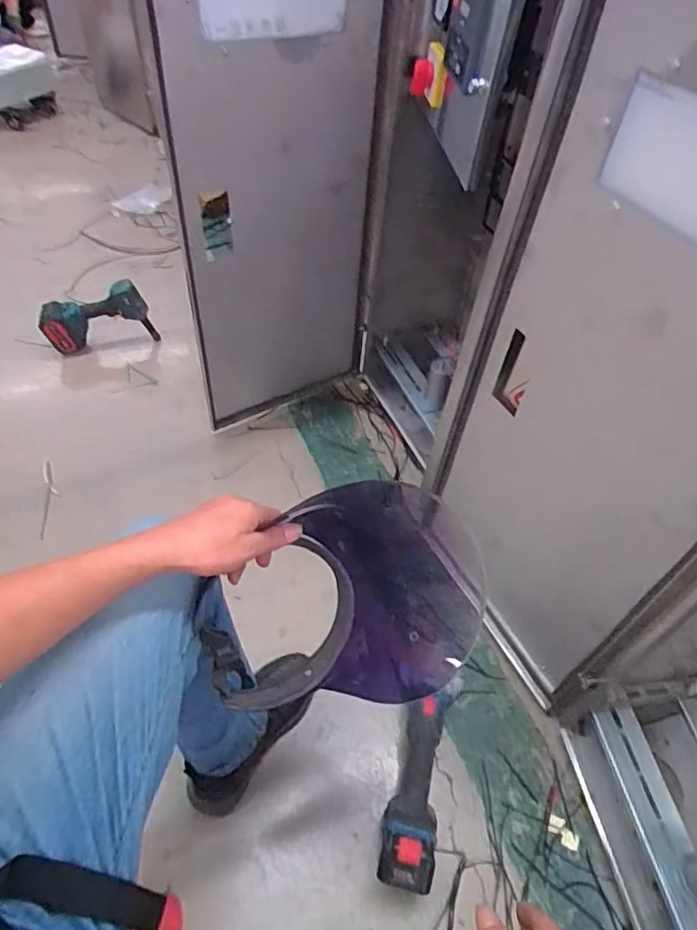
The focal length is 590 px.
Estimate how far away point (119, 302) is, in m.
1.517
